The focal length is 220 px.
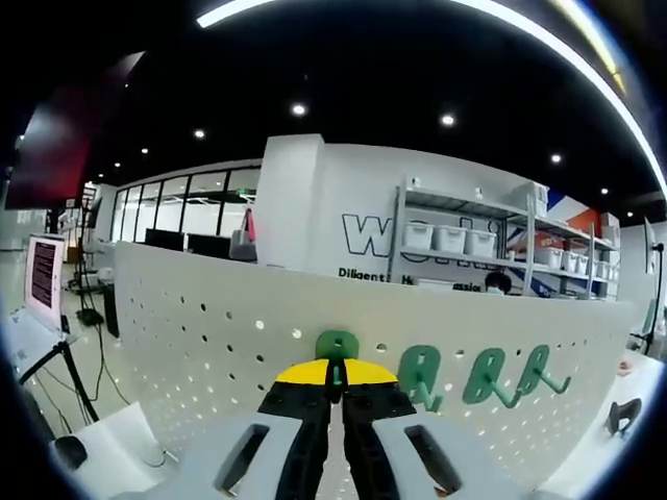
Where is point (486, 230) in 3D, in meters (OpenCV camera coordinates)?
(1.890, -0.343, 2.320)

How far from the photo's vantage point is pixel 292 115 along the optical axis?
2443 millimetres

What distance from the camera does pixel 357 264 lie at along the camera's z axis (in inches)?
100.28

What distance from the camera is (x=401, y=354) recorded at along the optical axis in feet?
0.38

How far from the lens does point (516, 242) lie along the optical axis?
2149 mm

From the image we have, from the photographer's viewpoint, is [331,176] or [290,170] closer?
[290,170]

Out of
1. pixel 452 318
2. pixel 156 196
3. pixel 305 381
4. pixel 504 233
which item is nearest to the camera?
pixel 305 381

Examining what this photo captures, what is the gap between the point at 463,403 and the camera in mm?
110

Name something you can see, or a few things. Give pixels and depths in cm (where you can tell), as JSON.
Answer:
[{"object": "stand", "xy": [45, 297]}, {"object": "white perforated mounting plate", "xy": [210, 332], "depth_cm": 14.0}, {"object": "green hook", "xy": [335, 348], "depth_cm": 11.9}, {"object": "shelf rack", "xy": [469, 258], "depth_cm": 180.7}]

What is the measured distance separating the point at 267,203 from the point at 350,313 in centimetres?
256.7

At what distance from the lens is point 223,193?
3.34 metres

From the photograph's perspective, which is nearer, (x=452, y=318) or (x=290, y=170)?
(x=452, y=318)

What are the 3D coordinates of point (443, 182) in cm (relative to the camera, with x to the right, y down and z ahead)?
(132.7, -93.6, 241.1)

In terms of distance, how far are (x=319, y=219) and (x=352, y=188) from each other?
0.56m

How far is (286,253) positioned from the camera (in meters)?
2.41

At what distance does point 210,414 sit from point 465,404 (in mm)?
220

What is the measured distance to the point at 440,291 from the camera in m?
0.11

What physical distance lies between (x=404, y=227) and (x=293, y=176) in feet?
4.59
